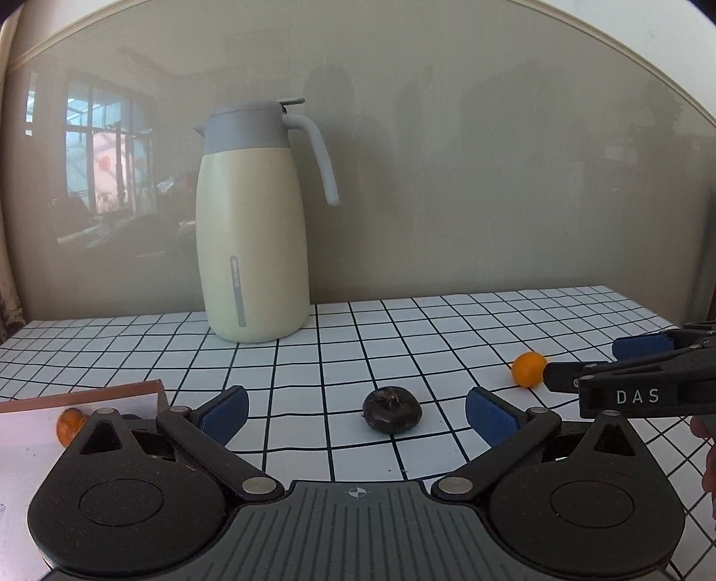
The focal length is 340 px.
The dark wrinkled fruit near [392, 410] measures 41 mm across.
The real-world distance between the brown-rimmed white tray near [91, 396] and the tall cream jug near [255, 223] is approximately 228 mm.
